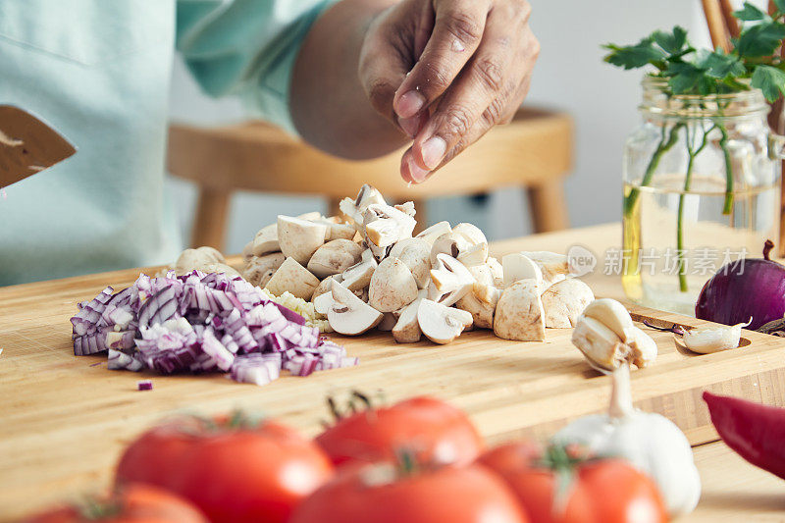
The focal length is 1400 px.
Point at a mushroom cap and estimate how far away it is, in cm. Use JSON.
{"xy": [520, 312], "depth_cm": 80.2}
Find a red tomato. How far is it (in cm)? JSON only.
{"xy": [128, 508], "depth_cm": 47.7}
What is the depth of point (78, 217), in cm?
108.1
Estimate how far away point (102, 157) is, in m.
1.10
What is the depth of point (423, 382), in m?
0.74
